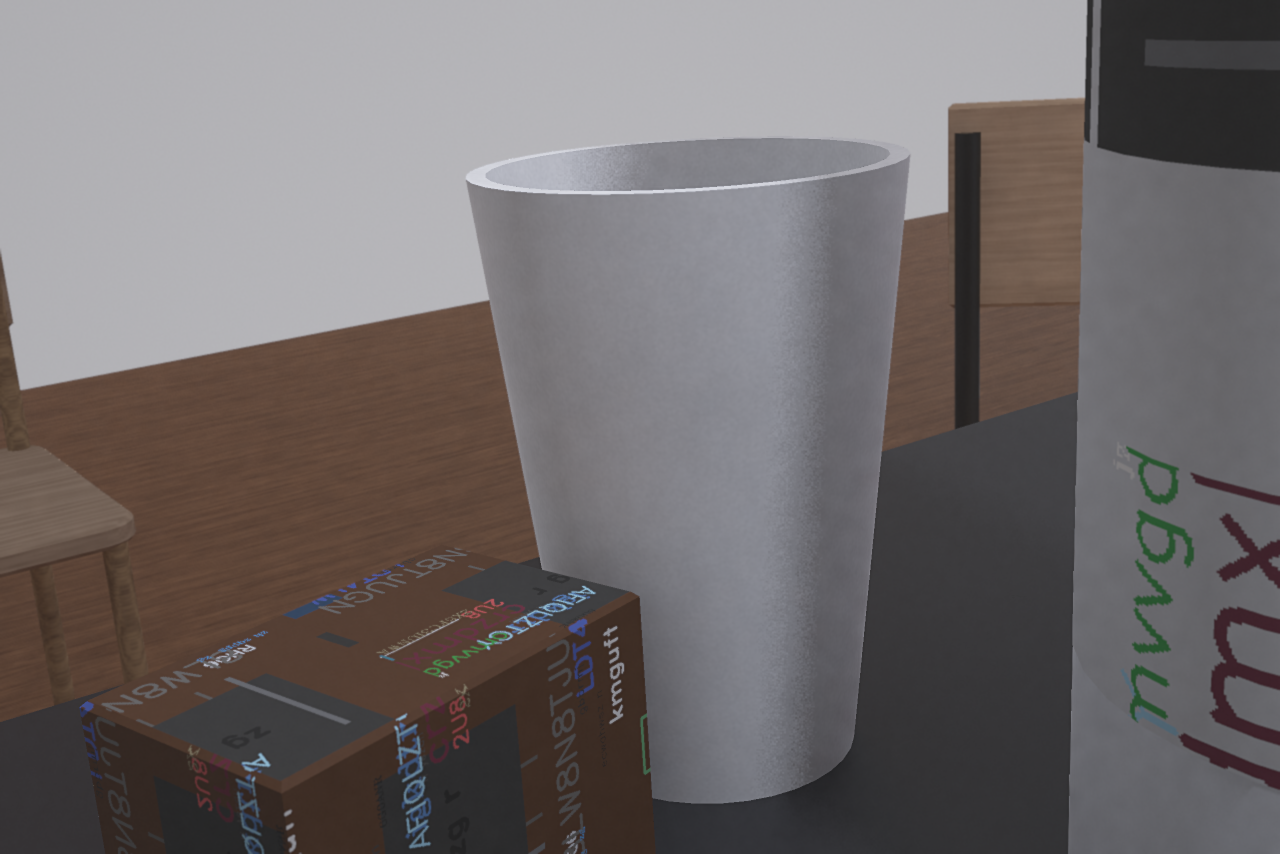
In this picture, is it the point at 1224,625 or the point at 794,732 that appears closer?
the point at 1224,625

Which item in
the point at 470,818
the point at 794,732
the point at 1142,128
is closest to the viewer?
the point at 1142,128

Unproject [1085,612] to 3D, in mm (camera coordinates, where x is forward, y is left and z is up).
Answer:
(188, -55, -23)

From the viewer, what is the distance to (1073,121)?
162.7 centimetres

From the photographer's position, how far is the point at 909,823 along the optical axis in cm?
23.4

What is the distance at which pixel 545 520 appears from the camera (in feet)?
0.79

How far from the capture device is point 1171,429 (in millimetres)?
164

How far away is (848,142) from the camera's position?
9.93 inches

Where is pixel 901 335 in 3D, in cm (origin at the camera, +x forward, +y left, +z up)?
(427.4, -72.9, 25.5)

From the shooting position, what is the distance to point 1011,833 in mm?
229

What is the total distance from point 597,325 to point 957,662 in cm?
11.2

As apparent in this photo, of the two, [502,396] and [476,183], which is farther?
[502,396]

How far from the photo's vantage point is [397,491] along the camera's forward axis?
320.2 cm

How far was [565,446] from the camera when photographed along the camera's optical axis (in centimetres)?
22.8

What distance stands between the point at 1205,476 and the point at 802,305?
0.07 m

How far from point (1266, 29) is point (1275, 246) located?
2.1 centimetres

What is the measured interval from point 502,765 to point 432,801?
0.01 metres

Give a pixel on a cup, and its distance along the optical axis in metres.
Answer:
(708, 421), 0.218 metres
